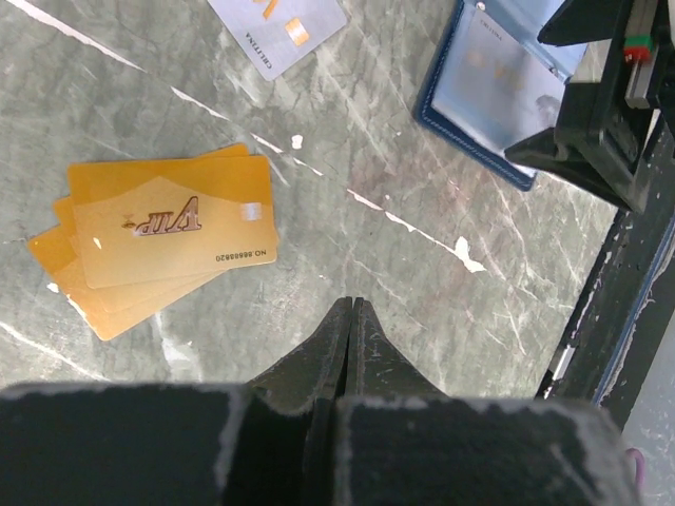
Seen from the camera, pixel 310,328 lies further off than pixel 138,193 by about 46 millimetres.
The camera's distance to pixel 444,80 is greater than its distance to pixel 171,416 by 211 millimetres.
Pixel 137,353 is at a depth of 223 millimetres.
The distance between the lens and pixel 287,280 is 247 millimetres.
